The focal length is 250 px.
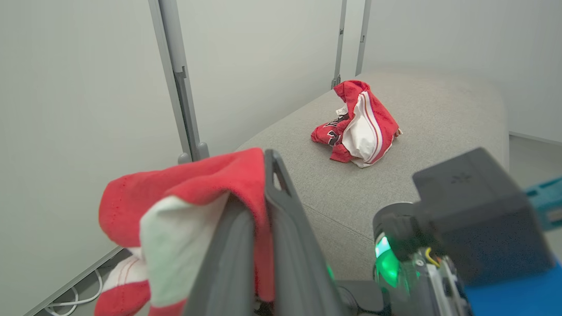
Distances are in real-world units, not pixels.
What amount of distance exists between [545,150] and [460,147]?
1.062m

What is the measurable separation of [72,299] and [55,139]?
17.84 inches

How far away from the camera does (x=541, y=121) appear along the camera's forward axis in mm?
1133

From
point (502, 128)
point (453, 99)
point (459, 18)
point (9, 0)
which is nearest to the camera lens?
point (9, 0)

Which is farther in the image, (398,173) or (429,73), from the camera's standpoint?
(429,73)

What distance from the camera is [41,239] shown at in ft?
1.727

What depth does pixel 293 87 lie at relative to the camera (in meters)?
1.226

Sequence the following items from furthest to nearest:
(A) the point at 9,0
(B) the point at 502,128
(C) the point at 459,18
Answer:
(C) the point at 459,18 > (B) the point at 502,128 > (A) the point at 9,0

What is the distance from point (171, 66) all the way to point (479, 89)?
104.6 cm

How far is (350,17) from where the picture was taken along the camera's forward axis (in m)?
1.391

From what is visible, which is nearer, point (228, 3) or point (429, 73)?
point (228, 3)

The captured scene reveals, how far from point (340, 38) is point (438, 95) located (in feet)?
2.744

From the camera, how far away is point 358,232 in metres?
0.418

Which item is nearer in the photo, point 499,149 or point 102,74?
point 102,74

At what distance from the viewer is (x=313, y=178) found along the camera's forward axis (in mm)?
496

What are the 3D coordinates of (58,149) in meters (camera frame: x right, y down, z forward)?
(-0.472, -0.017, 0.501)

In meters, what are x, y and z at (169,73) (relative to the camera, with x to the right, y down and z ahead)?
(-0.304, -0.232, 0.662)

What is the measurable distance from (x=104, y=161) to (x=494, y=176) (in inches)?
28.20

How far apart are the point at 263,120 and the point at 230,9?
473mm

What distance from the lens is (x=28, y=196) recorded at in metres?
0.482

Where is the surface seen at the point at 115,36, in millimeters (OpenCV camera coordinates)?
(-369, -271, 522)

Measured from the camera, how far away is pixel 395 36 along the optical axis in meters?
1.289

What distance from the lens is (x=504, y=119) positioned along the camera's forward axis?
76.7 cm
